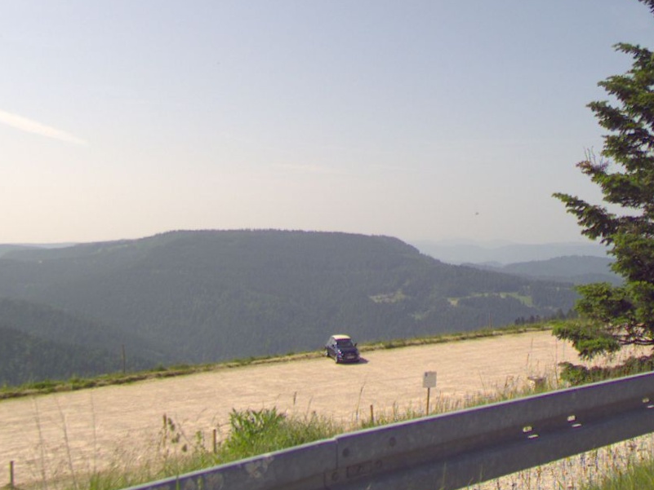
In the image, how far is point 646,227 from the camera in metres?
15.4

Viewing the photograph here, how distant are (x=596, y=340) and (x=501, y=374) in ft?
116

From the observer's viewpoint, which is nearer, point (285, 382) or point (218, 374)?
point (285, 382)

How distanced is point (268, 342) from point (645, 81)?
137ft

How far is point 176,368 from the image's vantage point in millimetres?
51600

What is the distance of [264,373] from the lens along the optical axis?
50.7 meters

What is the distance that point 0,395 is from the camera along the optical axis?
4549cm

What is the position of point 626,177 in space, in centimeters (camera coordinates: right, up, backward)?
(569, 122, -1499)

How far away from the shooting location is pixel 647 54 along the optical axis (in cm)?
1588

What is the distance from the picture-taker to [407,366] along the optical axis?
51860mm

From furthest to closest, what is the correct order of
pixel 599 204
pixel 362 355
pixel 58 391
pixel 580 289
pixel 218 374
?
pixel 362 355 > pixel 218 374 > pixel 58 391 > pixel 599 204 > pixel 580 289

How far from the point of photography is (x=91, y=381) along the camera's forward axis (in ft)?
158

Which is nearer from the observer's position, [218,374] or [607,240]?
[607,240]

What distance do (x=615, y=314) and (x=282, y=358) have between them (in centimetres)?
4102

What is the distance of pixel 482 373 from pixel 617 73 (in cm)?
3372

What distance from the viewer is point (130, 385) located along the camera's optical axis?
48322 millimetres

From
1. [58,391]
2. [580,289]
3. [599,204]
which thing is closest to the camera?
[580,289]

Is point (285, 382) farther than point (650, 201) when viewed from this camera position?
Yes

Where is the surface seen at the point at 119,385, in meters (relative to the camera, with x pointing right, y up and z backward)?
(-11.97, -7.86, -48.15)

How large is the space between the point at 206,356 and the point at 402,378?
1326 cm

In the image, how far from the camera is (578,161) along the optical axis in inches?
638

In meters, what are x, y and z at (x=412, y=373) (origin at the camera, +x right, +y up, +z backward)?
(5.32, -7.58, -49.48)

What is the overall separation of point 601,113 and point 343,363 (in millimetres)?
39621
